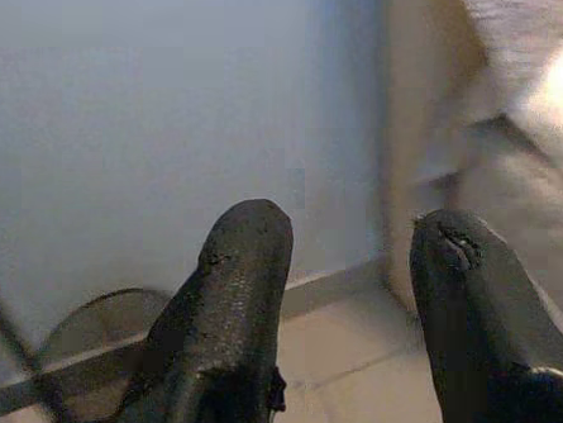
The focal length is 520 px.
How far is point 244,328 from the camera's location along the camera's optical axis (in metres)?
0.066

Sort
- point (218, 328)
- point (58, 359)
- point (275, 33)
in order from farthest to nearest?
point (58, 359) > point (275, 33) > point (218, 328)

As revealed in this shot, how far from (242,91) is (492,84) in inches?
14.98

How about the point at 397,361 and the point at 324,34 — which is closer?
the point at 324,34

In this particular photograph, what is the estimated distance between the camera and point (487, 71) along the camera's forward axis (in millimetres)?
608

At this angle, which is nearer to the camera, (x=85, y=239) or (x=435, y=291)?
(x=435, y=291)

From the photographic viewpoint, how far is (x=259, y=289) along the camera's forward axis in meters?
0.072

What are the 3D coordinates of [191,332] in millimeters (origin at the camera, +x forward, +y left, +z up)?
(65, 11, -15)

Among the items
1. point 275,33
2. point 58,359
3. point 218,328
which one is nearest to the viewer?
point 218,328

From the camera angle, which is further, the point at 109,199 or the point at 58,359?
the point at 58,359

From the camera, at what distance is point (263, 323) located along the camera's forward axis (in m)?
0.069

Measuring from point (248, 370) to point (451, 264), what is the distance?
3.5 cm

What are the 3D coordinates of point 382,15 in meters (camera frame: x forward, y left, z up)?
(0.819, -0.163, 0.316)

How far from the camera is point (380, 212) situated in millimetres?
1023

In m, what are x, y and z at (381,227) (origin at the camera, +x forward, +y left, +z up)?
(1.046, -0.202, -0.032)

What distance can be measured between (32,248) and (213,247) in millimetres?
850

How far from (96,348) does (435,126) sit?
0.718 meters

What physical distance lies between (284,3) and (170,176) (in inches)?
12.80

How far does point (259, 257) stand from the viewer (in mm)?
79

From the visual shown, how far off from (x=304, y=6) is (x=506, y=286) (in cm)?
78.6

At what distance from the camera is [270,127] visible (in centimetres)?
85.8

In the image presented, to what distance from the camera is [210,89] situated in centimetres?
80.1

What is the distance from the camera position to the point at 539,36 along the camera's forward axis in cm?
59.6
